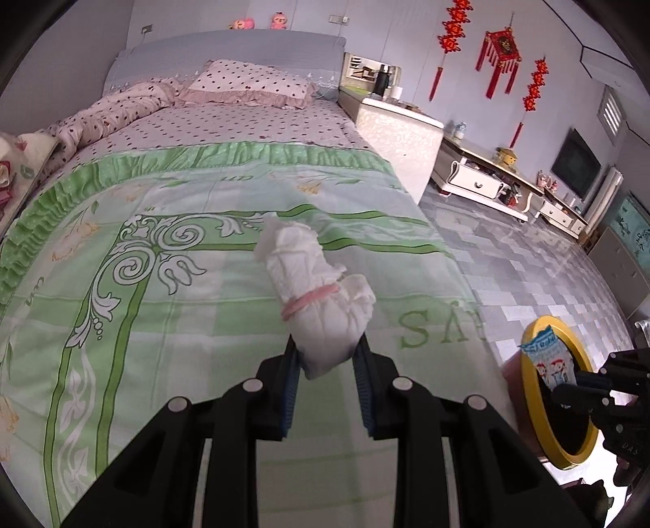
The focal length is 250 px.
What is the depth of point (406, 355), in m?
0.24
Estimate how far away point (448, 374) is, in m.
0.23
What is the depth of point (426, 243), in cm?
37.8
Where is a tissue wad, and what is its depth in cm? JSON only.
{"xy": [321, 297], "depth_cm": 10.4}
